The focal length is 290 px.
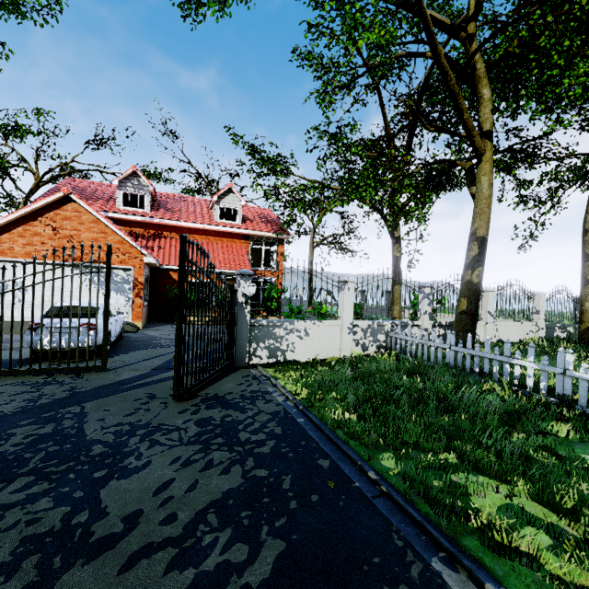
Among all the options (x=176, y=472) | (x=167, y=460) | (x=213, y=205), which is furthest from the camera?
(x=213, y=205)

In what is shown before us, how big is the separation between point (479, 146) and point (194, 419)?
1175 cm

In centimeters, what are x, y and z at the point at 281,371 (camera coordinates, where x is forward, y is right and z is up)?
(756, -34, -197)

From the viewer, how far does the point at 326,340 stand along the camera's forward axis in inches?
356

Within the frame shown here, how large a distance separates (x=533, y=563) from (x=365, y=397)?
3.62 m

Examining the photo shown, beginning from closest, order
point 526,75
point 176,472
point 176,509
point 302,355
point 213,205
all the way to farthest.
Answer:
point 176,509 < point 176,472 < point 302,355 < point 526,75 < point 213,205

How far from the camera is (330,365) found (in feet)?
26.9

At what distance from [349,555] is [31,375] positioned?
23.8ft

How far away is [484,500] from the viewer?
3023 millimetres

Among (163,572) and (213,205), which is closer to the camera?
(163,572)

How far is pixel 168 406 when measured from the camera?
5043mm

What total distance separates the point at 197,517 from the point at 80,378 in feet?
17.0

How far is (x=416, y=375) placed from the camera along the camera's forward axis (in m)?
7.32

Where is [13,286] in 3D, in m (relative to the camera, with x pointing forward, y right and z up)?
(6.16, -5.88, 0.16)

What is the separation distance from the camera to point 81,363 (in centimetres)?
740

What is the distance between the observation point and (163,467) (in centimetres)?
332

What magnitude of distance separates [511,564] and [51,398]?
257 inches

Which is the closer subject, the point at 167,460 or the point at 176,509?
the point at 176,509

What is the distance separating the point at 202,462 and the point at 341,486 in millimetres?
1626

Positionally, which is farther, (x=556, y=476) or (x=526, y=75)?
(x=526, y=75)

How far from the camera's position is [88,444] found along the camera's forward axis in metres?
3.71

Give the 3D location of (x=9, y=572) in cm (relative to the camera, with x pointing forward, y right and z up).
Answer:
(204, -198, -193)

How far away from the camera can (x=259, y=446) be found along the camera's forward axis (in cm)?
387
